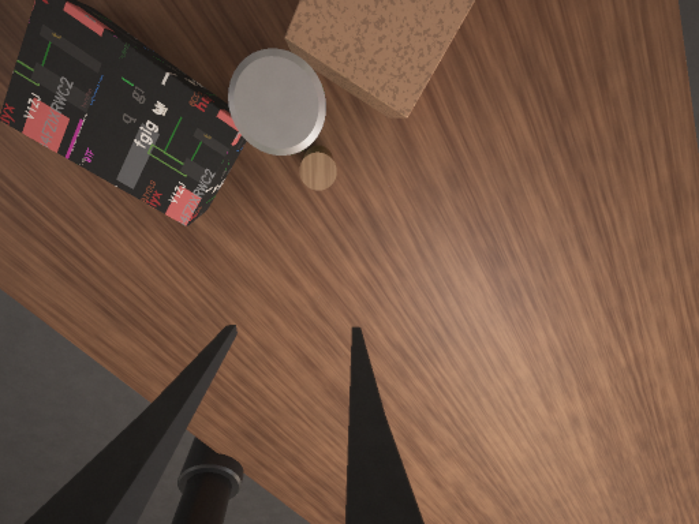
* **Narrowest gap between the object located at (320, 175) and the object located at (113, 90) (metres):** 0.050 meters
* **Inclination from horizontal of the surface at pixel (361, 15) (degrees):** 0 degrees
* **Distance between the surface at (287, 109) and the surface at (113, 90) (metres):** 0.152 meters
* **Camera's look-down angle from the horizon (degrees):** 65 degrees
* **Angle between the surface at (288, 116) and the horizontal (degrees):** 0 degrees
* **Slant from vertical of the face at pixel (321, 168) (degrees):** 90 degrees
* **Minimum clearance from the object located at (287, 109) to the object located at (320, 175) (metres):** 0.008 meters
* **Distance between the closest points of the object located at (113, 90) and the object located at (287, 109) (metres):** 0.011 meters
